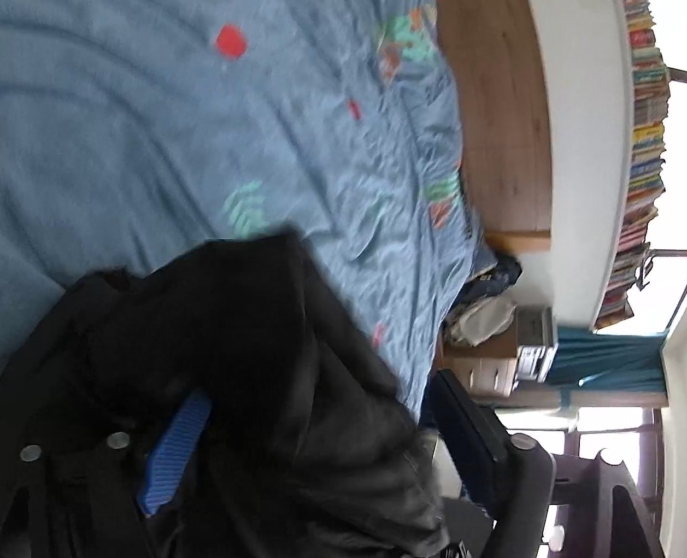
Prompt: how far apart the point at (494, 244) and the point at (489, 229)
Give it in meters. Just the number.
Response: 0.08

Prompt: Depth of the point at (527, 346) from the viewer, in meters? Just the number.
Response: 1.65

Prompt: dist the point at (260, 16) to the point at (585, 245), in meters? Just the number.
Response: 1.73

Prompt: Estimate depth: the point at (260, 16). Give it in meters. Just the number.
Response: 0.29

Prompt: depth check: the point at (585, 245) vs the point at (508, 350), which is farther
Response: point at (508, 350)

